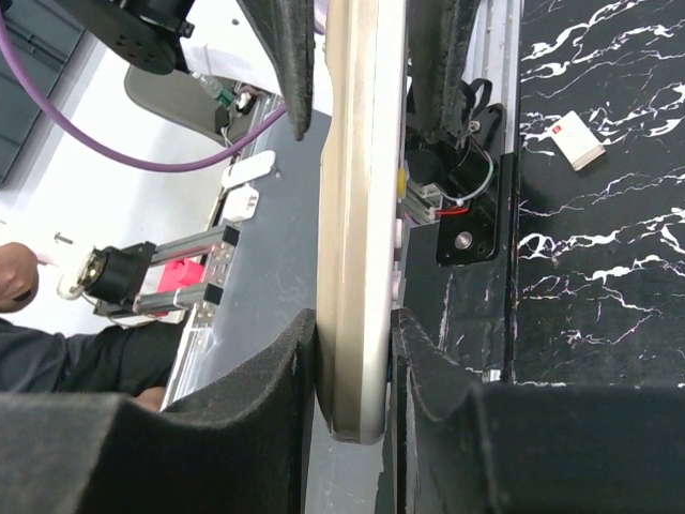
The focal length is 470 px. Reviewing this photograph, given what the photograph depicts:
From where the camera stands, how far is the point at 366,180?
11.6 centimetres

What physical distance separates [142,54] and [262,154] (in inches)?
18.26

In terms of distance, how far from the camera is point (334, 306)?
0.122 metres

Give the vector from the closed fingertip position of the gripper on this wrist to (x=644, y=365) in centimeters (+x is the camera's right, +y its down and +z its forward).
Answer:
(22.4, 6.3, 18.0)

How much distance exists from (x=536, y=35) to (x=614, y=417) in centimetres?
61.6

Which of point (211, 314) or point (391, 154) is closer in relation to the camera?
point (391, 154)

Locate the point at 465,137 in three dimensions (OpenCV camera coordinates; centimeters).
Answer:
(11.5, -11.2, 42.7)

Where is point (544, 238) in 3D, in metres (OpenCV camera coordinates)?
(0.192, -0.018, 0.428)

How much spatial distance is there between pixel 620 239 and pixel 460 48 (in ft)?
1.049

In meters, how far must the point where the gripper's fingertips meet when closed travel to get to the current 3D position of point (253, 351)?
0.549

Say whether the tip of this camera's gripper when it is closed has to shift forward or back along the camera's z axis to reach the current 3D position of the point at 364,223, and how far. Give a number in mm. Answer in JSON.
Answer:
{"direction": "back", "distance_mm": 32}

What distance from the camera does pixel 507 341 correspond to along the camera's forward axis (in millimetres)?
413

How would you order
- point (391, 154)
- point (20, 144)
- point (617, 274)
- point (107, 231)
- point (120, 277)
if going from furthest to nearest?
point (107, 231) > point (20, 144) > point (120, 277) > point (617, 274) > point (391, 154)

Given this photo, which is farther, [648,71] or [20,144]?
[20,144]

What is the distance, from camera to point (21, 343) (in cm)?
91.4

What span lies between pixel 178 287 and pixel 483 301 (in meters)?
0.611

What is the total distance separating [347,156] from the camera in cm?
11.6

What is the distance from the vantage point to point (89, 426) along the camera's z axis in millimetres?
35

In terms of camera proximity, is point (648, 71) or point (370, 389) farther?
point (648, 71)

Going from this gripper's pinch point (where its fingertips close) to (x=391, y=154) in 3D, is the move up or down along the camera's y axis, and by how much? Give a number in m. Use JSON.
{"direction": "up", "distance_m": 0.045}

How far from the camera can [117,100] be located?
2076 millimetres

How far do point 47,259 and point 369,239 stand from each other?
984 millimetres

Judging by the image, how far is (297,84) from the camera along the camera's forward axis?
132 millimetres

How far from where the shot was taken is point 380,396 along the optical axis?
12.2 cm

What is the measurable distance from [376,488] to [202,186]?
2.049 meters

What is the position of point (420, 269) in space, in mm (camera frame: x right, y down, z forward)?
(88, 14, 517)

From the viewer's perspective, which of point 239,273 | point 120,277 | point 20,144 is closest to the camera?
point 239,273
